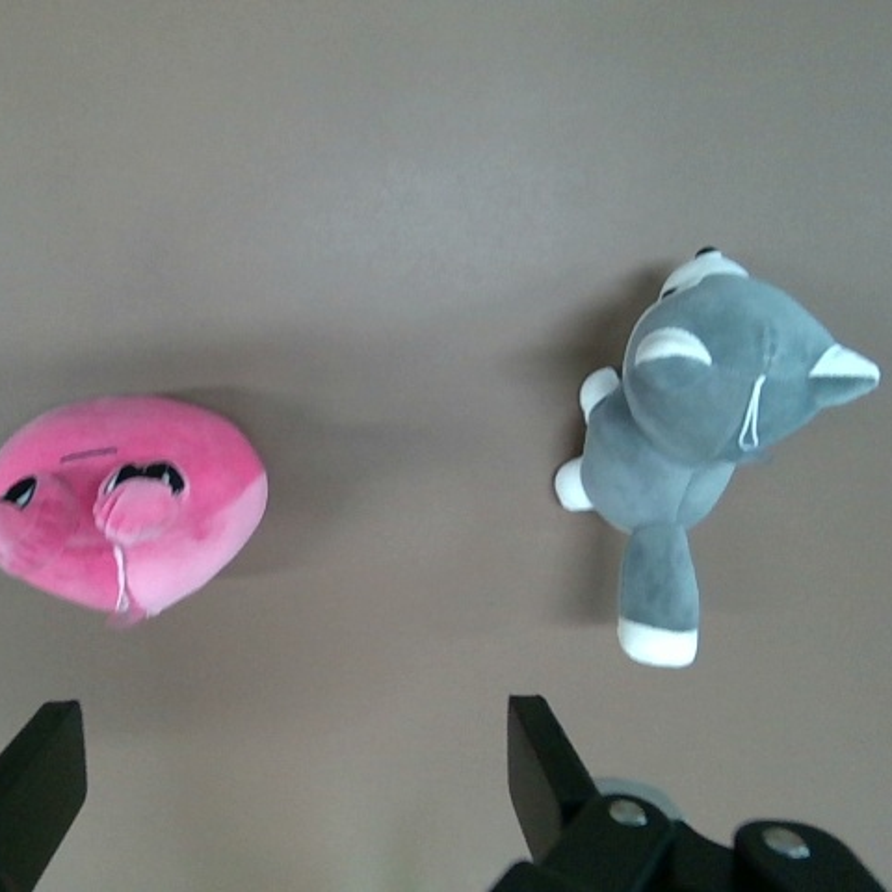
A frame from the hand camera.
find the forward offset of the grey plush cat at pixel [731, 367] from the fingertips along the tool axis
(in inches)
9.7 inches.
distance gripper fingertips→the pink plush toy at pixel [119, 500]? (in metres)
0.241 metres.
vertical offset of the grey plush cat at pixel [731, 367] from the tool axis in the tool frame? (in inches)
Up 3.1 inches.
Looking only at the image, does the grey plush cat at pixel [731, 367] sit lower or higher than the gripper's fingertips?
Higher.
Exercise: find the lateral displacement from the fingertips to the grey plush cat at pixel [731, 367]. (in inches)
Right 9.1 inches.
